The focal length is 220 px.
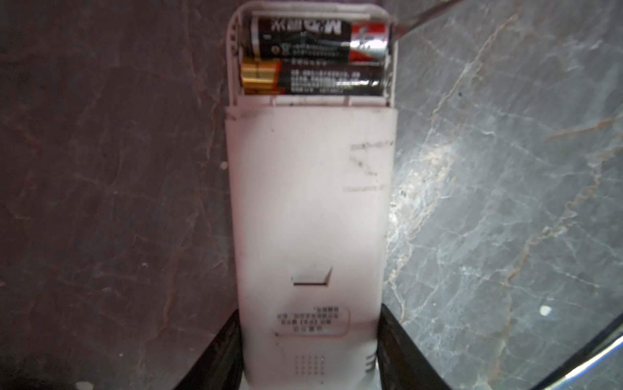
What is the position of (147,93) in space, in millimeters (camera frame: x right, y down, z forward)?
(-59, -34, 80)

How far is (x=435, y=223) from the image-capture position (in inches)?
3.47

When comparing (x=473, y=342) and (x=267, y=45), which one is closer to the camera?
(x=267, y=45)

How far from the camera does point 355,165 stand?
6.8 cm

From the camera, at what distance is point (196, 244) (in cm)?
9.1

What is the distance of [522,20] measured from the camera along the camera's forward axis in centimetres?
7.4

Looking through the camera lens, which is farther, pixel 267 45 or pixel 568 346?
pixel 568 346

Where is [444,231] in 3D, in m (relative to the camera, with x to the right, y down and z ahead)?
(0.055, 0.014, 0.089)

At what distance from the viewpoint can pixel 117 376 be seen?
0.343 ft

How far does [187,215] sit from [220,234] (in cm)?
1.5

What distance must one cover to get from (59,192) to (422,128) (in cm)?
14.3

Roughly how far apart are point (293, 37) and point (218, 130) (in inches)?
1.58

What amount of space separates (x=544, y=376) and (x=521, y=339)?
2.4 cm

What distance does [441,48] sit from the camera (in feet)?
0.25

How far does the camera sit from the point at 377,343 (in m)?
0.09

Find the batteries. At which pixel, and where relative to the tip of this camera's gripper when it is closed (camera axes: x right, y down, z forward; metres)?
(303, 36), offset (-0.001, -0.094, -0.029)

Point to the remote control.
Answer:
(310,209)

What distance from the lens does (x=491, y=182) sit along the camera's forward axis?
0.278 ft
